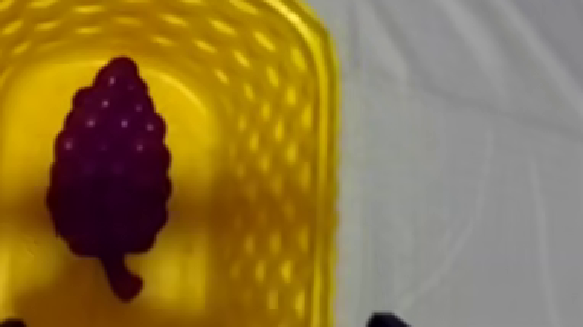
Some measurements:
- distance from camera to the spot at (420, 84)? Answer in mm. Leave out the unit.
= 405
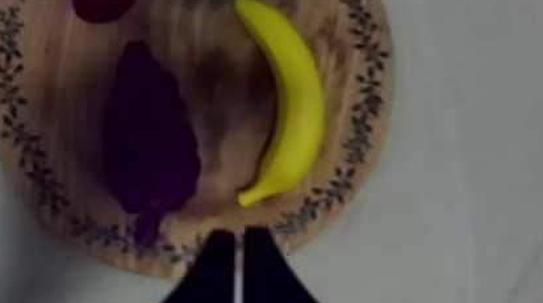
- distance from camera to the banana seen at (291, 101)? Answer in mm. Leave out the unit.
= 340
